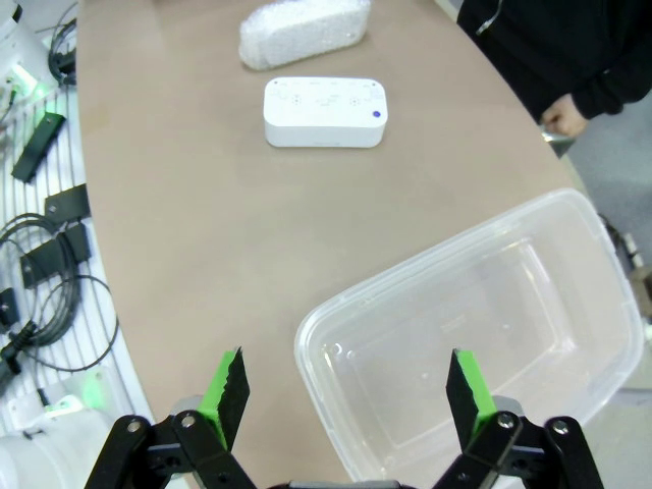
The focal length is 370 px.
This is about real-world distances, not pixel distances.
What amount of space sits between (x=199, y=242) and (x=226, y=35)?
318 mm

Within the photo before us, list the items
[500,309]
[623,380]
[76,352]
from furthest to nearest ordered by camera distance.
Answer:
[76,352] > [500,309] > [623,380]

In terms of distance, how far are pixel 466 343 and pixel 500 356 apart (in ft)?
0.153

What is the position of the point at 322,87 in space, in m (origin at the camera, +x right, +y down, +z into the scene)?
(-0.005, -0.185, 0.389)

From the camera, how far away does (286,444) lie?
0.336 metres

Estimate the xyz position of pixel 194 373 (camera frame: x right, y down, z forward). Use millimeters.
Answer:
(-135, 124, 349)

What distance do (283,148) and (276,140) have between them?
0.019 m

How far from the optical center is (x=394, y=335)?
0.371m

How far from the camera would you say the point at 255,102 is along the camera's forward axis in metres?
0.433

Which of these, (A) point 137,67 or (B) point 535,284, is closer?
(B) point 535,284

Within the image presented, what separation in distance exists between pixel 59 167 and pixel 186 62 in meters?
0.335

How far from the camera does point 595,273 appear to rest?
1.074 feet

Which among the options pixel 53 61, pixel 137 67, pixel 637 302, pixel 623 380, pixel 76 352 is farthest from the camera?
pixel 637 302

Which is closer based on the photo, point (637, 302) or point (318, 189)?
point (318, 189)

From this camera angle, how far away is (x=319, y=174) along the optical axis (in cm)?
41.2

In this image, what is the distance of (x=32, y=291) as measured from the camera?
484 mm

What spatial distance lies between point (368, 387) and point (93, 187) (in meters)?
0.398

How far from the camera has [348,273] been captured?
385mm

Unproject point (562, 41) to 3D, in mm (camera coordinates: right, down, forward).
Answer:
(396, -354, 459)

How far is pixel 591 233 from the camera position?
317 mm

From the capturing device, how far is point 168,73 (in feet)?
1.448

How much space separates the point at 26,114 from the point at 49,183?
0.223 m
